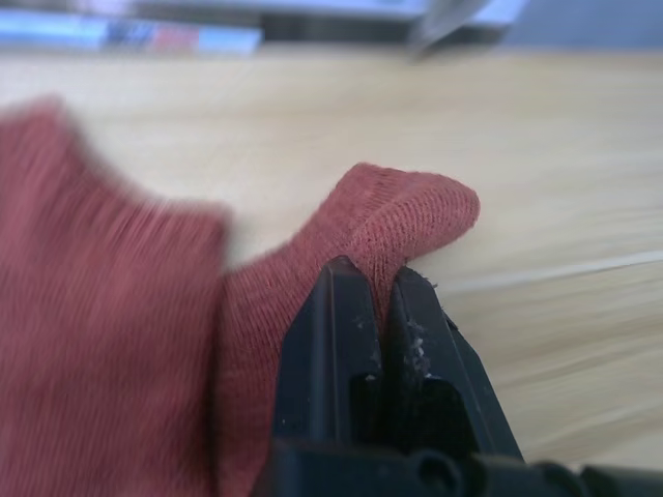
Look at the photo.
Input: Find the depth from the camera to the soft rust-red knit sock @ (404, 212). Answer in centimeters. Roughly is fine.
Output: Roughly 10 centimeters.
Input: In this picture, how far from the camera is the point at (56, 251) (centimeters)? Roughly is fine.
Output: The depth is 10 centimeters.
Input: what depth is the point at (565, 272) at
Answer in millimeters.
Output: It's about 133 millimeters away.
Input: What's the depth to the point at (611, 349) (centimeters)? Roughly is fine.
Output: The depth is 12 centimeters.
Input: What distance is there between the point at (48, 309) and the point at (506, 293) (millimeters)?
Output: Somewhere around 124 millimeters.
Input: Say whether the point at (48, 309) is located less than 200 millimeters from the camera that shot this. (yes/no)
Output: Yes.
